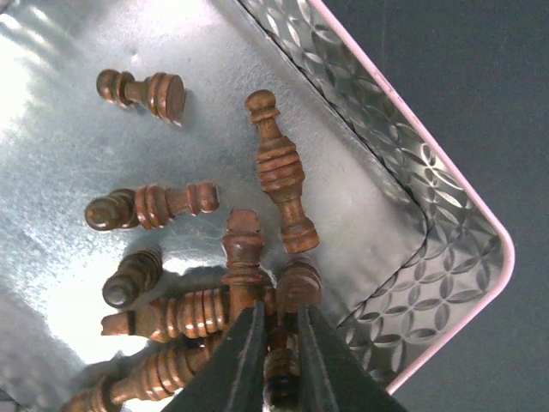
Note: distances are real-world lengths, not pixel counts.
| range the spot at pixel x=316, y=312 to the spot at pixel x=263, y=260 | 5.2 cm |
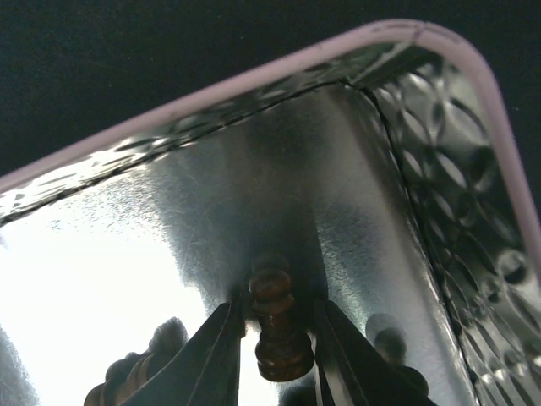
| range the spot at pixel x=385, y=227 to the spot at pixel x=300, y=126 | 3.7 cm |
